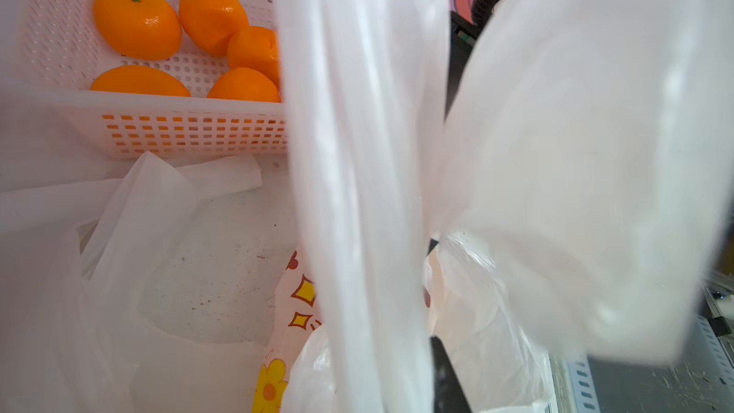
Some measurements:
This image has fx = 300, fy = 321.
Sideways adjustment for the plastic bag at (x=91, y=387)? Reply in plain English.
My estimate is 8.1 in to the left.

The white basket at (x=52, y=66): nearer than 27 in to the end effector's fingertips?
yes

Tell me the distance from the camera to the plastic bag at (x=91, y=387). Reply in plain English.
Estimated at 7.7 in.

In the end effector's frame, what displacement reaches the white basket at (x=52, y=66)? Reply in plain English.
Go 11.1 in to the left, 2.3 in up and 7.6 in forward.

